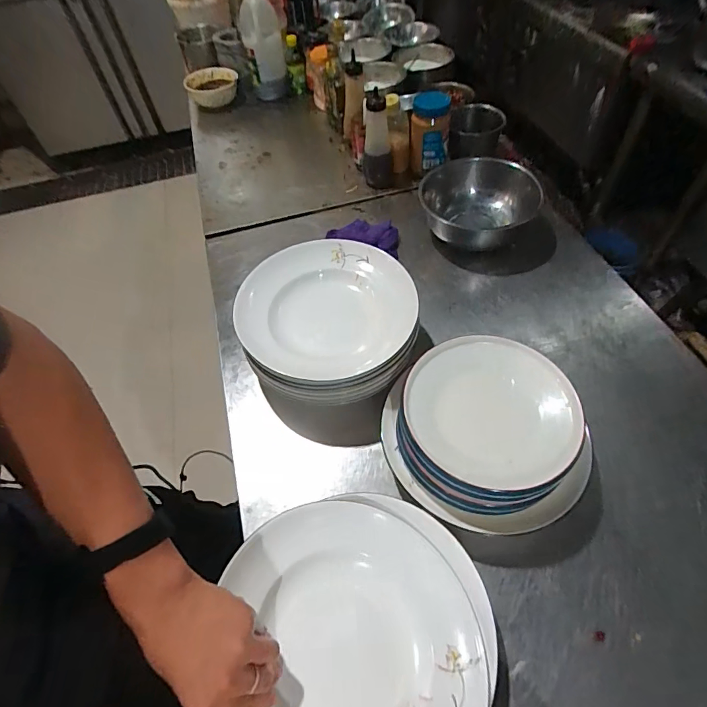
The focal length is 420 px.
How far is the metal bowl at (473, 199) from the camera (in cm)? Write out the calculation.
Opposite edges: (419, 201), (543, 201)
Actual size ~ 26.9 cm
Apparent size = 543 - 419 = 124 px
Depth = focal length * actual size / apparent size = 420 * 26.9 / 124 = 91.1 cm
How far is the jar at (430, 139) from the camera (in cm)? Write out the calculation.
Opposite edges: (430, 90), (423, 176)
Actual size ~ 20.4 cm
Apparent size = sqrt((430 - 423)**2 + (176 - 90)**2) = 86 px
Depth = focal length * actual size / apparent size = 420 * 20.4 / 86 = 99.6 cm
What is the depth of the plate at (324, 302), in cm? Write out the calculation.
Opposite edges: (232, 313), (418, 312)
Actual size ~ 30.8 cm
Apparent size = sqrt((418 - 232)**2 + (313 - 312)**2) = 186 px
Depth = focal length * actual size / apparent size = 420 * 30.8 / 186 = 69.5 cm
